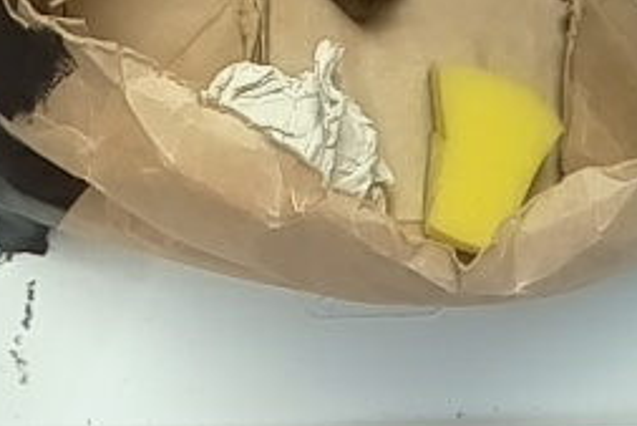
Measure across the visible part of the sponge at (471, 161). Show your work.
Real span ≈ 3.5 cm
Opposite edges: (429, 159), (545, 165)
Span in pixels = √((545 - 429)² + (165 - 159)²) = 116 px
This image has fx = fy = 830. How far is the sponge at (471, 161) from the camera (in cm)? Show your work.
Depth = focal length × real span / span in pixels = 830 × 3.5 / 116 = 25.0 cm
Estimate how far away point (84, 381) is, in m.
0.29
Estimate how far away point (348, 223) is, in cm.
16.3
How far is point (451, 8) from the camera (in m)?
0.29
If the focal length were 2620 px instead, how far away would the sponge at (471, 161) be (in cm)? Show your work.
Depth = focal length × real span / span in pixels = 2620 × 3.5 / 116 = 79.1 cm
